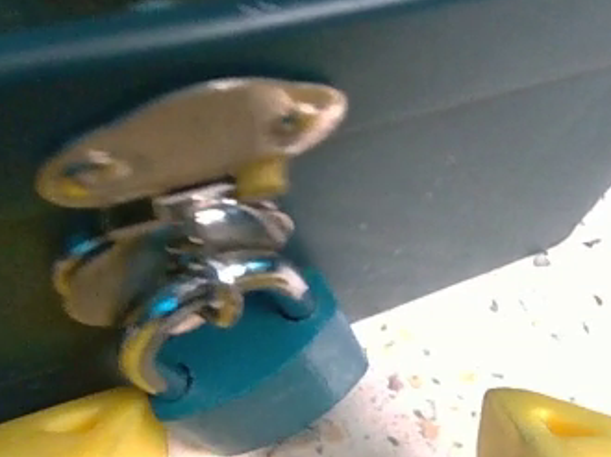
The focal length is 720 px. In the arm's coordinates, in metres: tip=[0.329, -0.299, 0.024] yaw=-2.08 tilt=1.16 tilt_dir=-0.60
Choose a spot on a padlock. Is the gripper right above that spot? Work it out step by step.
Padlock: pixel (239, 343)
Where the gripper would land: (320, 426)
Gap right in the picture ≈ -0.012 m
Gap up in the picture ≈ 0.003 m
Picture right, in the arm's axes = (cos(yaw), sin(yaw)) = (cos(-2.08), sin(-2.08)) = (-0.487, -0.873)
Picture up, in the arm's axes = (-sin(yaw), cos(yaw)) = (0.873, -0.487)
Move = gap right × picture right + gap up × picture up = -0.012 × (-0.487, -0.873) + 0.003 × (0.873, -0.487) = (0.008, 0.009) m
Target = tip + move = (0.329, -0.299) + (0.008, 0.009) = (0.337, -0.290) m
Length of the move = √(0.008² + 0.009²) = 0.012 m
Lined up (within 0.02 m)? 0.012 < 0.02, so yes
